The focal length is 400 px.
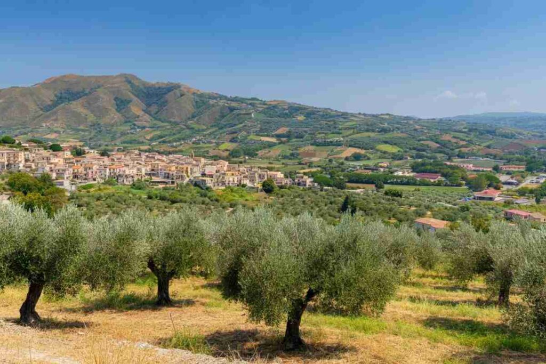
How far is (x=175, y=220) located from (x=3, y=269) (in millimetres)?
7024

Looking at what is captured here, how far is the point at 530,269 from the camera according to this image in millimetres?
11031

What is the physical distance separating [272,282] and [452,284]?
18.8m

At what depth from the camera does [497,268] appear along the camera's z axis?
16.6 meters

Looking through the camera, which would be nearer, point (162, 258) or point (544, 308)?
point (544, 308)

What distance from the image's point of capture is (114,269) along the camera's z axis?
1483 cm

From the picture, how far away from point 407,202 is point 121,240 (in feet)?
214

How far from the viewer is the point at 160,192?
65.5m

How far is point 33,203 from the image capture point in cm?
4206

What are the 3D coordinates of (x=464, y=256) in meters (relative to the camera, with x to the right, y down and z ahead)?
(9.82, 3.83, 20.47)

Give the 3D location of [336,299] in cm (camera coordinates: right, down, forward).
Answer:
(184, 341, 1152)

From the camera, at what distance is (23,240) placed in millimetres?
12781

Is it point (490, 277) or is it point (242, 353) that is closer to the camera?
point (242, 353)

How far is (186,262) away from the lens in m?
17.2

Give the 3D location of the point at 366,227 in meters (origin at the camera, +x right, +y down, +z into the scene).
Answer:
(3.14, 1.54, 13.35)

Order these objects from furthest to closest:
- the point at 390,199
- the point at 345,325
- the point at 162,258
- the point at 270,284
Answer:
the point at 390,199
the point at 162,258
the point at 345,325
the point at 270,284

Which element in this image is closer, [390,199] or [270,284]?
[270,284]

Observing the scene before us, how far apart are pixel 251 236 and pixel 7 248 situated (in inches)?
308

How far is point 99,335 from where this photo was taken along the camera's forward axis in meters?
10.9

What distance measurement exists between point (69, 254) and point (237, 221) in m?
6.64

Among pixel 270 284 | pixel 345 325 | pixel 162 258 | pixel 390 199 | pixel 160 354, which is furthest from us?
pixel 390 199

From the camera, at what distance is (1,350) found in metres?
8.45

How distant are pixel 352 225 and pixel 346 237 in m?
0.62
